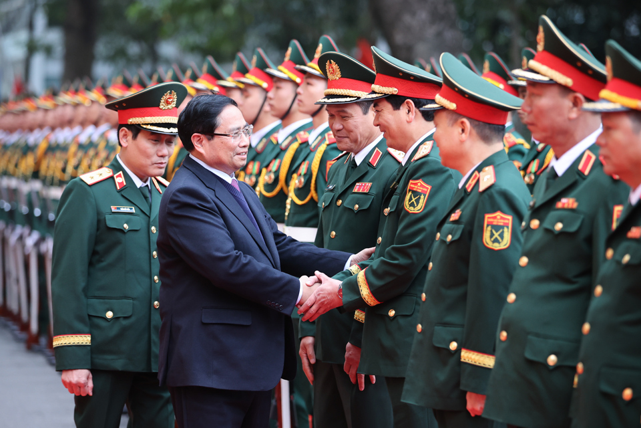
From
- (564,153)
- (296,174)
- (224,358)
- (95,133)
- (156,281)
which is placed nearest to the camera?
(564,153)

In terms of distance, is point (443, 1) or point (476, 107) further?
point (443, 1)

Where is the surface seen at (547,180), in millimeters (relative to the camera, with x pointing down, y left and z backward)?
(-107, -734, -5246)

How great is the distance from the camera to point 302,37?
30.7 meters

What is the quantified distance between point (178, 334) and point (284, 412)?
3.86 m

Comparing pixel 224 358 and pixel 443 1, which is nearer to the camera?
pixel 224 358

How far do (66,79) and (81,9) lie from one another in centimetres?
148

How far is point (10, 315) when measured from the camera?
20406 millimetres

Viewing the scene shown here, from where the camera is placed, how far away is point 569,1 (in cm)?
2272

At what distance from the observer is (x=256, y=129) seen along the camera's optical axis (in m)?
12.9

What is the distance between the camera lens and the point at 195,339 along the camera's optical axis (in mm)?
6312

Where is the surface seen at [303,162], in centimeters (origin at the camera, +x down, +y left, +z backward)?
(-34, 11, -1062)

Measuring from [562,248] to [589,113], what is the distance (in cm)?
50

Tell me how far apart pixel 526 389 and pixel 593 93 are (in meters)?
0.95

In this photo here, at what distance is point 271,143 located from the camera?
39.5 feet

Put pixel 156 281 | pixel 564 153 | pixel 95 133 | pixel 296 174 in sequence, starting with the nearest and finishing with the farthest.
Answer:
pixel 564 153
pixel 156 281
pixel 296 174
pixel 95 133

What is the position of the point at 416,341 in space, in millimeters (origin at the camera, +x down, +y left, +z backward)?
(467, -354, -5945)

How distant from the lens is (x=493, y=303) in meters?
5.46

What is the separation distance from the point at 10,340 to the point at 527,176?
9.39 meters

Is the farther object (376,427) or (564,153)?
(376,427)

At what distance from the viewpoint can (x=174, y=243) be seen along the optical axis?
6.43m

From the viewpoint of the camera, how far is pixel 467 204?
5.77 meters

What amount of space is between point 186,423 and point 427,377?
1.12m
